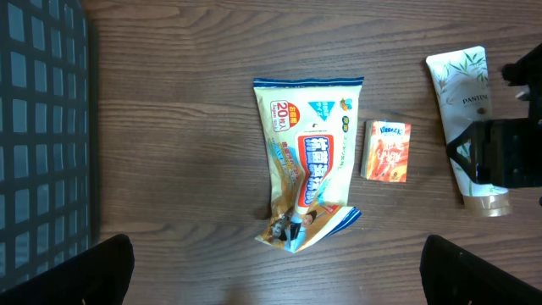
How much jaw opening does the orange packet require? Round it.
0.05m
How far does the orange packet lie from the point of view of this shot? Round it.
0.34m
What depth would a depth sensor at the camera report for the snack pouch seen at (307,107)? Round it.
0.33m
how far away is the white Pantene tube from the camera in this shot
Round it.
0.34m
